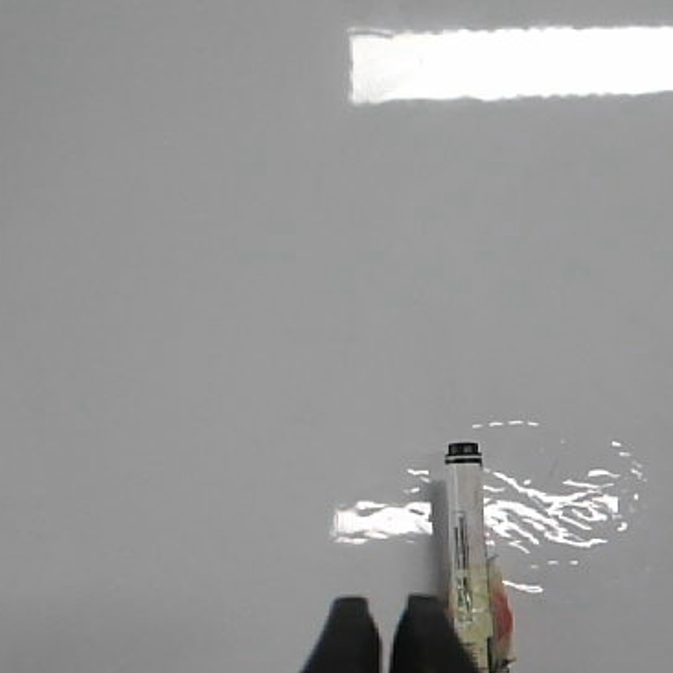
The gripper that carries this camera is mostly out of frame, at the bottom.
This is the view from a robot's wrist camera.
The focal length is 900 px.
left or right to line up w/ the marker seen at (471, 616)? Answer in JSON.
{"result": "right"}

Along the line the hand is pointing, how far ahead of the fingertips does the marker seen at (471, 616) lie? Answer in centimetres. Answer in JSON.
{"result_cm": 21.1}

